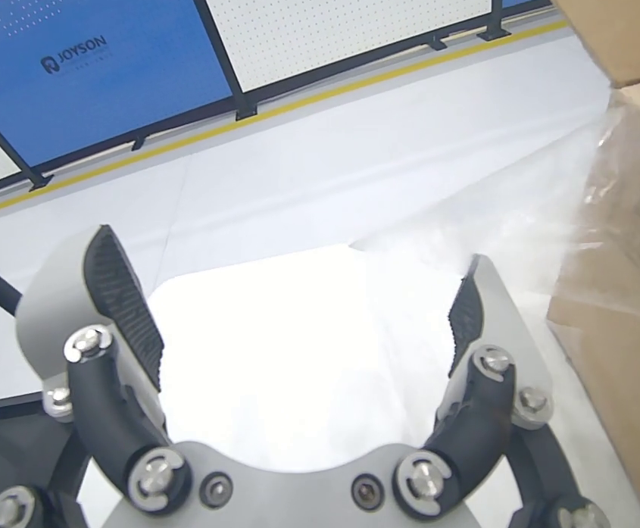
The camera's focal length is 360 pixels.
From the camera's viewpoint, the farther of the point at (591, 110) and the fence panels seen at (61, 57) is the fence panels seen at (61, 57).
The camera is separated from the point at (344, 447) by 0.23 meters.
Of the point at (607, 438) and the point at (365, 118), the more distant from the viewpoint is the point at (365, 118).
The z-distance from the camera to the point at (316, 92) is 2.01 meters.
